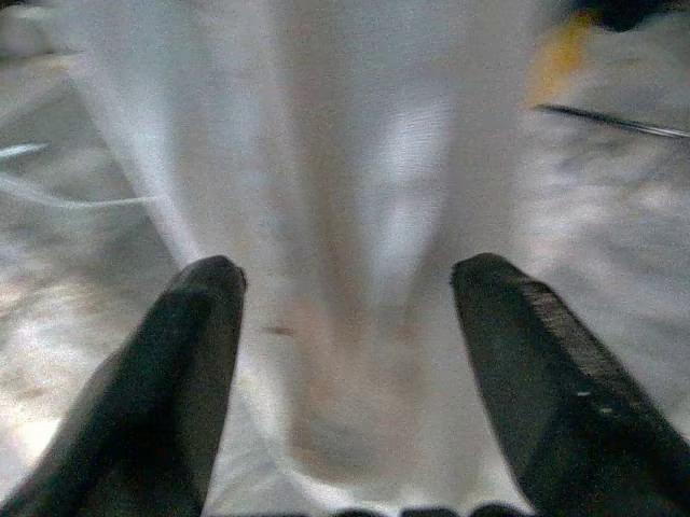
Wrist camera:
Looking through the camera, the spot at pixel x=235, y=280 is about 9.3cm away.
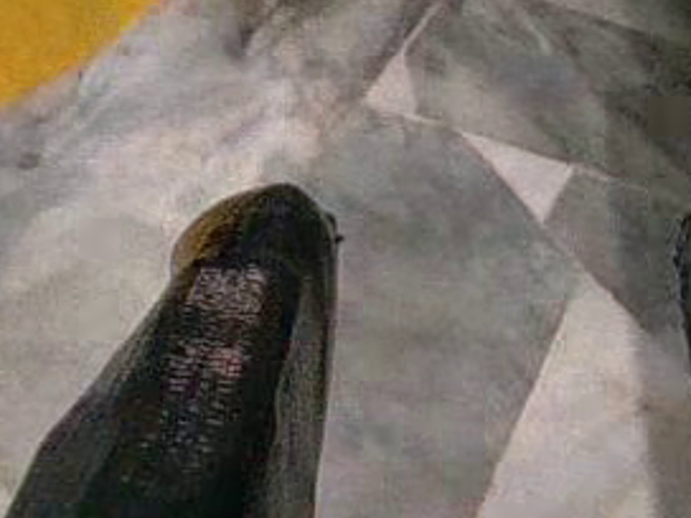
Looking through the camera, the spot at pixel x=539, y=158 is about 111.9cm away.
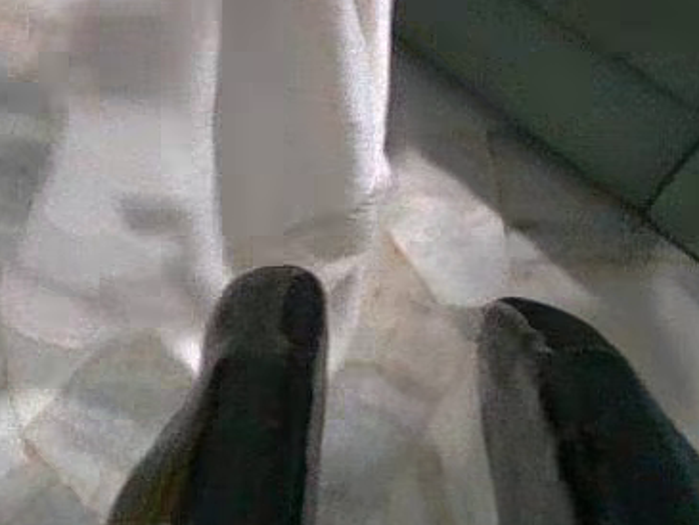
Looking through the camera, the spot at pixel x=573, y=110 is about 90.2cm away.
